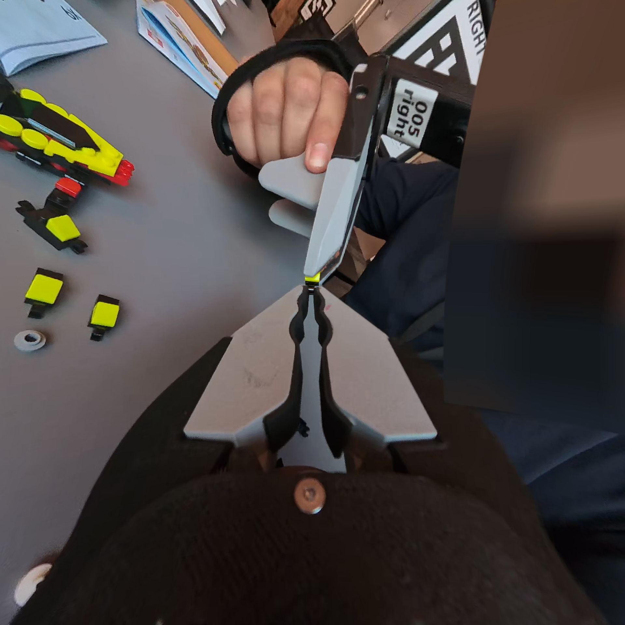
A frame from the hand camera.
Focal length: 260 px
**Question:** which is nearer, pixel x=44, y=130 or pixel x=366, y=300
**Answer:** Looking at pixel x=44, y=130 and pixel x=366, y=300, the camera sits closer to pixel x=44, y=130.

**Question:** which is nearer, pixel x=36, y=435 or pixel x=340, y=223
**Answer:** Looking at pixel x=36, y=435 and pixel x=340, y=223, the camera sits closer to pixel x=36, y=435.

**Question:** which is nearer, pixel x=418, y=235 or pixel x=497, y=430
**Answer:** Looking at pixel x=418, y=235 and pixel x=497, y=430, the camera sits closer to pixel x=497, y=430.

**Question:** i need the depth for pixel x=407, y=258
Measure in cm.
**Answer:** From where the picture was taken, pixel x=407, y=258 is about 34.5 cm away.

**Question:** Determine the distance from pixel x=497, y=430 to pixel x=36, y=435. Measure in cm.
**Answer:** The Euclidean distance from pixel x=497, y=430 to pixel x=36, y=435 measures 29.9 cm.

